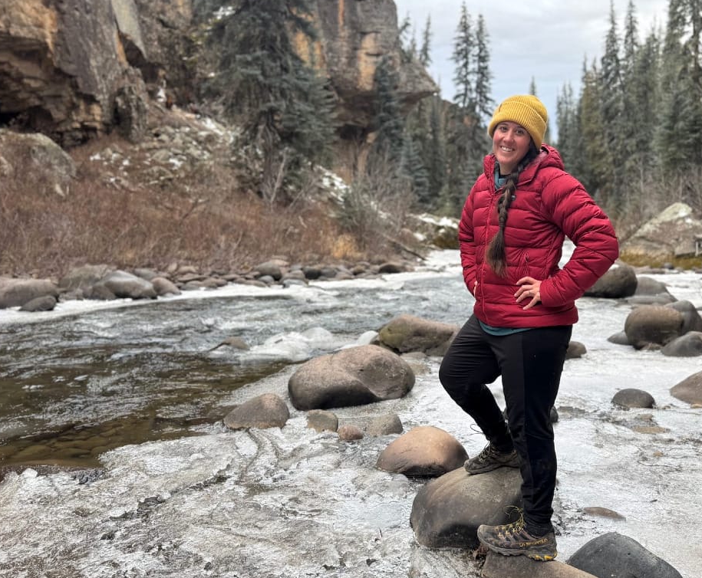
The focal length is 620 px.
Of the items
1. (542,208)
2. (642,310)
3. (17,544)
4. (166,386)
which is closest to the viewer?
(542,208)

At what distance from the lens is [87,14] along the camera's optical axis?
19.8 m

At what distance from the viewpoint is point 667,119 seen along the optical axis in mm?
31819

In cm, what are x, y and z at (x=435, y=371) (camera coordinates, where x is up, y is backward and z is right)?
(-83, -621, 85)

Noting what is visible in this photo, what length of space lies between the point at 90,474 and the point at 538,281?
285cm

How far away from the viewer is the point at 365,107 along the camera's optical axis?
39997mm

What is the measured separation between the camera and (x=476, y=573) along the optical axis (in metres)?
2.58

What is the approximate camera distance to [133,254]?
13.5m

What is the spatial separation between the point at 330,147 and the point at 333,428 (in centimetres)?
1890

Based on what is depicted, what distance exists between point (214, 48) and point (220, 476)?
19928mm

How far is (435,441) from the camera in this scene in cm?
365

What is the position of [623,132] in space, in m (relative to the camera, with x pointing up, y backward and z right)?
(12.27, -48.50, 21.30)

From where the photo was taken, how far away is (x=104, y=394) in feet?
18.1

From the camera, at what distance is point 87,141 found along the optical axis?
2049 centimetres

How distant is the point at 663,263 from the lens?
59.3 feet

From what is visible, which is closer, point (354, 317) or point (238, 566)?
point (238, 566)

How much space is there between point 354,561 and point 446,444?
1.14 meters

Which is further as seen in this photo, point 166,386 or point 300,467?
point 166,386

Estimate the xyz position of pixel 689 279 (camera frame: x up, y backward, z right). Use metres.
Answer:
(0.22, -14.28, 7.83)

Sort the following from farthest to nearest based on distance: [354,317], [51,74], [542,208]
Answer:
[51,74] > [354,317] > [542,208]

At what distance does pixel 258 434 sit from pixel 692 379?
3506mm

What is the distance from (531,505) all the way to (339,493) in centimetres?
119
